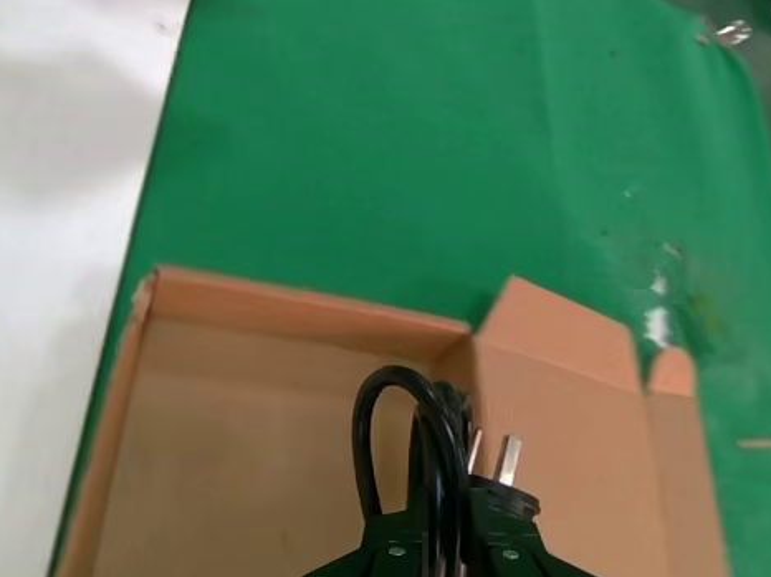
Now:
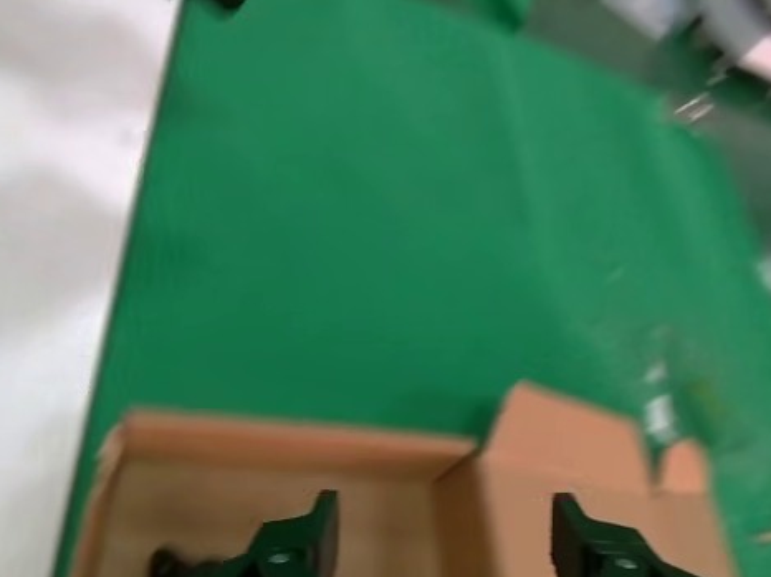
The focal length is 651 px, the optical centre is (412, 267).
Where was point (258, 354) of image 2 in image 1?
[277, 234]
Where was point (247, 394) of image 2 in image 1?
[265, 268]
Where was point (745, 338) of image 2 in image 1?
[754, 261]
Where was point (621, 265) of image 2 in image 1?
[637, 181]
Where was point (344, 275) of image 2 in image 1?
[362, 168]
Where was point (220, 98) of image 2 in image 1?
out of view
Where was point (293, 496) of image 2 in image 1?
[302, 360]
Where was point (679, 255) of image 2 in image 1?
[698, 177]
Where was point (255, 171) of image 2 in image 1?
[283, 64]
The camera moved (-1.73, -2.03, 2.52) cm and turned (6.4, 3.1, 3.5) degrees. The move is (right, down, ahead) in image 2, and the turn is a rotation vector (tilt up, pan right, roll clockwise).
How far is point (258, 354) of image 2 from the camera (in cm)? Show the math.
Match in image 1: (277, 234)
Lens distortion: small
Corrected for the turn = (277, 234) rotated by (-6.4, -3.1, -3.5) degrees = (240, 316)
Parallax in y = 316 - 354 = -38 px
Pixels from centre = 316 - 267 = 49 px
Depth = (focal length · move down - pixels from centre · move ahead) / parallax = (651 · (-2.03) - 49 · 2.52) / (-38) = (-1321.53 - 123.48) / (-38) = -1445.01 / (-38) = 38.0 cm
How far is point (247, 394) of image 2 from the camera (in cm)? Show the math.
Match in image 1: (265, 268)
Lens distortion: small
Corrected for the turn = (265, 268) rotated by (-6.4, -3.1, -3.5) degrees = (229, 352)
Parallax in y = 352 - 394 = -42 px
Pixels from centre = 352 - 267 = 85 px
Depth = (focal length · move down - pixels from centre · move ahead) / parallax = (651 · (-2.03) - 85 · 2.52) / (-42) = (-1321.53 - 214.2) / (-42) = -1535.73 / (-42) = 36.6 cm
